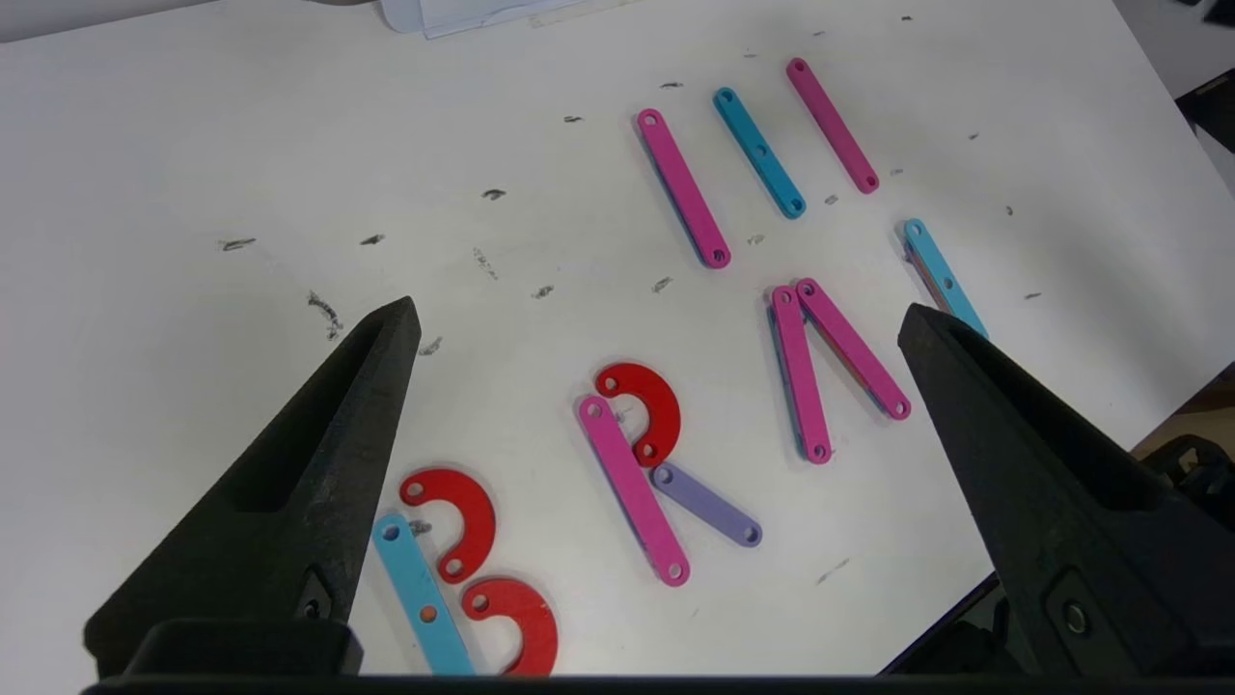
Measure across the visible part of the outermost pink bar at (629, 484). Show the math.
True size ≈ 13.2 cm
Endpoints: (586, 398), (680, 584)
Size in pixels = √((680 − 586)² + (584 − 398)²) = 208 px
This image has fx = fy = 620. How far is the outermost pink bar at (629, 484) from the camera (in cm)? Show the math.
Distance = focal length × true size / size in pixels = 620 × 13.2 / 208 = 39.3 cm
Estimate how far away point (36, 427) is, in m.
0.33
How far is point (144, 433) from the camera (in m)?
0.34
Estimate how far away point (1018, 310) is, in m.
0.54
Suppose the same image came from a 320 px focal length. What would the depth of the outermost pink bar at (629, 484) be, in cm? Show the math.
Distance = focal length × true size / size in pixels = 320 × 13.2 / 208 = 20.3 cm
